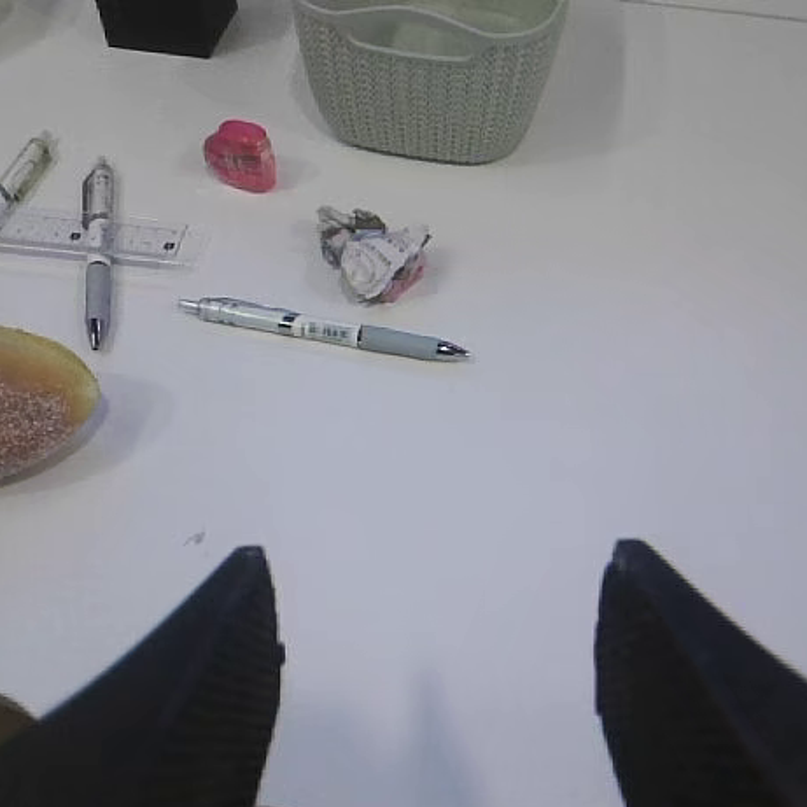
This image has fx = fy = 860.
<question>Is the blue-grey pen @ (100, 179) within a radius of 190mm around the gripper fingertips?</question>
<answer>Nope</answer>
<question>For the woven-look basket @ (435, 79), what's the left/right correction for the gripper? Report lengths in millimetres. No need to be exact.</question>
<answer>Probably 9mm right.</answer>
<question>Along the approach vector, what's the offset from the TCP to the woven-look basket? Report lengths in millimetres. No need to be exact.</question>
<answer>About 398mm, forward only.</answer>
<question>quick one: wrist camera frame, up or down for the fingers to point at the woven-look basket</question>
<answer>Looks like up.</answer>
